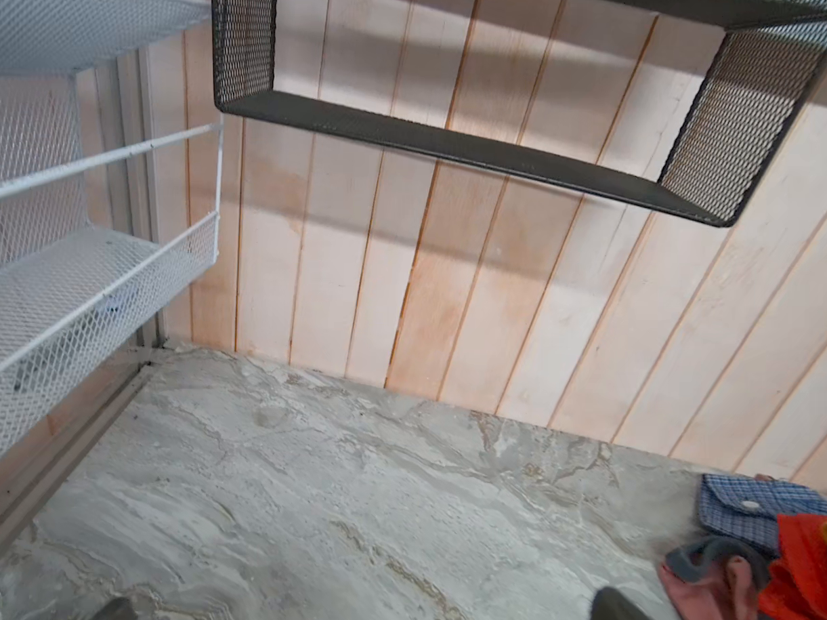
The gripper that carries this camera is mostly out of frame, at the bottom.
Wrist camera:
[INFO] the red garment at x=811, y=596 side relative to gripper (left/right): right
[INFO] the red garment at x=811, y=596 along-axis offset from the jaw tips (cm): 14.3
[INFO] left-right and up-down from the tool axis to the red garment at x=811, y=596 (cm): right: 30.9 and down: 19.0
